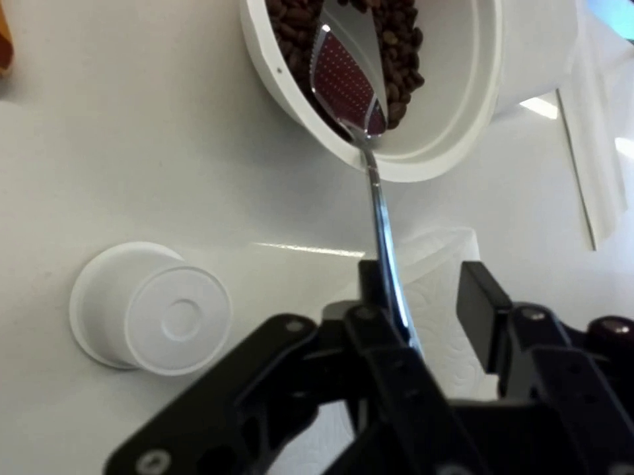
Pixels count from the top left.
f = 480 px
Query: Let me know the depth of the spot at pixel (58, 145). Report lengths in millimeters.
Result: I'd say 180 mm.
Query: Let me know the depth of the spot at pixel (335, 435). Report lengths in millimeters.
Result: I'd say 247 mm.
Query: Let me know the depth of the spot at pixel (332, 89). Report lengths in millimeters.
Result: I'd say 211 mm.
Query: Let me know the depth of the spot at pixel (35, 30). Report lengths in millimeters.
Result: I'd say 174 mm.
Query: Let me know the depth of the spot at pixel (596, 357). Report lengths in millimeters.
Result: I'd say 113 mm.
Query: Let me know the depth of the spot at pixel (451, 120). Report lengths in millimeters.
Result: I'd say 246 mm.
